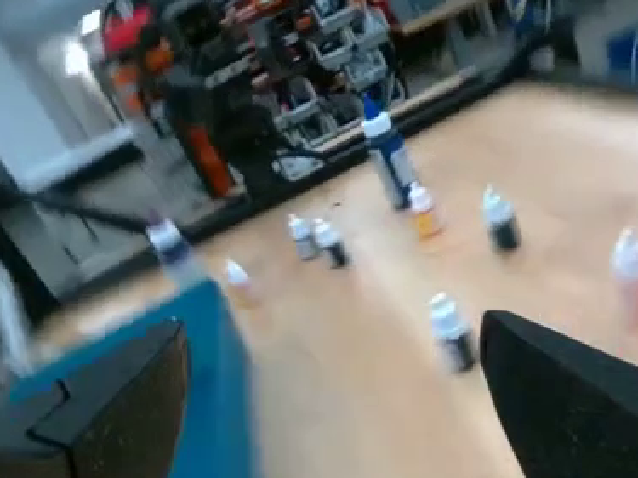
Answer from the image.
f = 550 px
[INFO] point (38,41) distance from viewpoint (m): 3.37
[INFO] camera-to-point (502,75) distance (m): 0.74
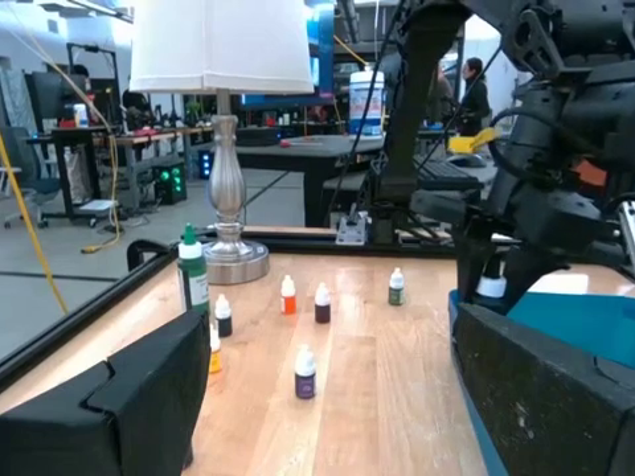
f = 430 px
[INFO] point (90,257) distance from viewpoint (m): 3.16
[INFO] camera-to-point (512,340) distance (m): 0.08
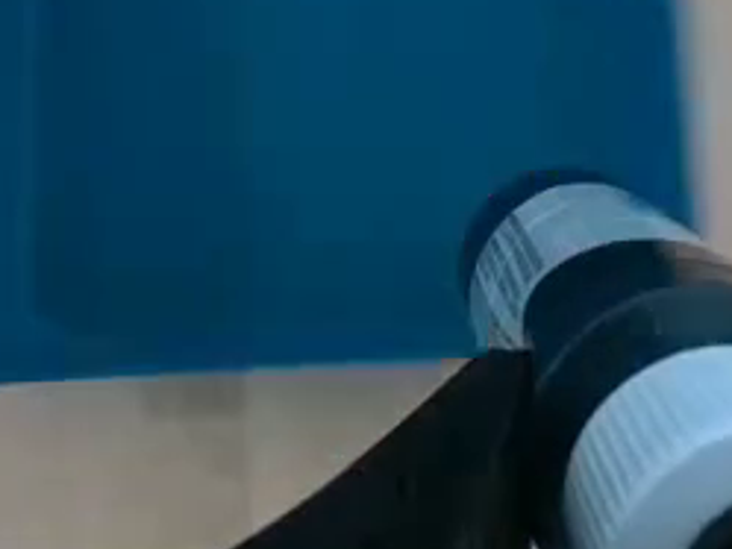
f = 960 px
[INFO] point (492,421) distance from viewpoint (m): 0.08
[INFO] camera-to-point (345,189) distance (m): 0.29
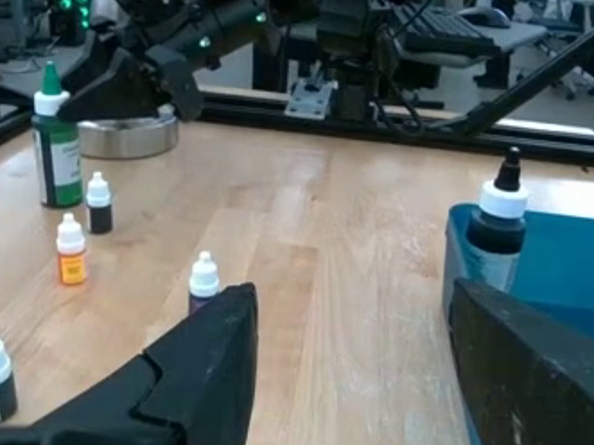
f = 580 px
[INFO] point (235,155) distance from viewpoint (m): 0.63
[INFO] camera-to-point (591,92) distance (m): 3.97
